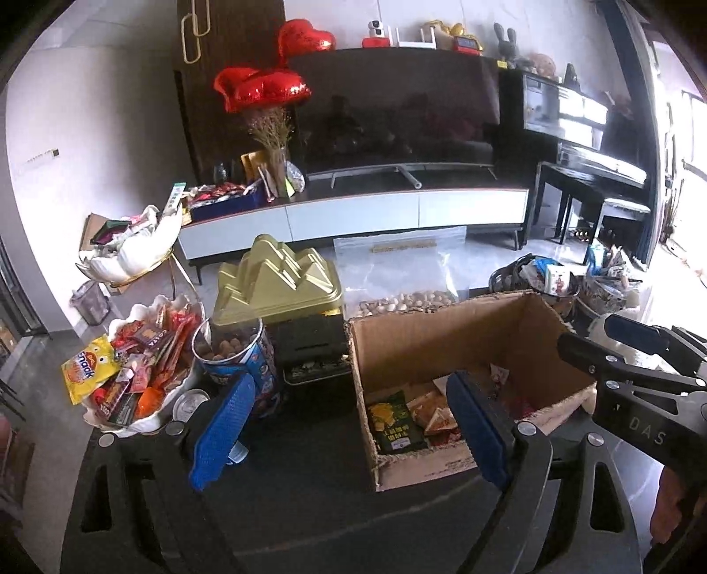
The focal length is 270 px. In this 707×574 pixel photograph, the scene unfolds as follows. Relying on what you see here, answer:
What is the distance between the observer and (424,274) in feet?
1.373

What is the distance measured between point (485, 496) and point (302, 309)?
358 mm

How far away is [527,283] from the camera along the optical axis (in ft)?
1.378

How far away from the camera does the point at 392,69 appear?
101.6 cm

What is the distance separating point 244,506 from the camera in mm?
249

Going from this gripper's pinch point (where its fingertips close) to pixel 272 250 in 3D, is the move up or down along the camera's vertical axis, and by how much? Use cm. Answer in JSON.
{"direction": "up", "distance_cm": 10.6}

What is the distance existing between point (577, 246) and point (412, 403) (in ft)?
6.431

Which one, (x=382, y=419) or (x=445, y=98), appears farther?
(x=445, y=98)

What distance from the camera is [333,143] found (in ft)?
4.244

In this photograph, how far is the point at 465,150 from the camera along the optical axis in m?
1.337

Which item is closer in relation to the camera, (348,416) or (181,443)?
(181,443)

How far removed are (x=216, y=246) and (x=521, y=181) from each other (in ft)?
5.812

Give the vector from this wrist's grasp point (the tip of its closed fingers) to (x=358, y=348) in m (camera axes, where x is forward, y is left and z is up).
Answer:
(0.170, -0.009, -0.020)

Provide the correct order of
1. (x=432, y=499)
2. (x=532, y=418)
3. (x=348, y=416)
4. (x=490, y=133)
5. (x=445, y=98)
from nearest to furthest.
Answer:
(x=532, y=418), (x=432, y=499), (x=348, y=416), (x=445, y=98), (x=490, y=133)

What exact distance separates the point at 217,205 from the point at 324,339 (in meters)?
1.173

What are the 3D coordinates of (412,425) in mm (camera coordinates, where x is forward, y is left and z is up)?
(302, -76, -154)

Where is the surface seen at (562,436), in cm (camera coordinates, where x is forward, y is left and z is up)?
(25.9, -30.1, -19.3)

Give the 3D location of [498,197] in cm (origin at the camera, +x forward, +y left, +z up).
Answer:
(120.9, -78.1, 54.2)

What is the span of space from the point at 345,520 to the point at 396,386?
0.194m

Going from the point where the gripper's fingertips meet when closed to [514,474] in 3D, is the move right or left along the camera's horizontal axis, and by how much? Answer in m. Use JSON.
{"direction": "right", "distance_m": 0.042}

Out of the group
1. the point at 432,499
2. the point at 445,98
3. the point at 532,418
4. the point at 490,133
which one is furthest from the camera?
the point at 490,133

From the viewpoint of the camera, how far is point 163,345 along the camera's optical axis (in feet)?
1.057

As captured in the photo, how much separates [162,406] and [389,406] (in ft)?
0.931

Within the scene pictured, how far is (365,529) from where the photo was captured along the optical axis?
0.225m

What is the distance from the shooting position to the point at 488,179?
4.258 feet

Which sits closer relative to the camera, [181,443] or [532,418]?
[181,443]

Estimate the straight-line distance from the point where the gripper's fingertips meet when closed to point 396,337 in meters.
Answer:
0.174
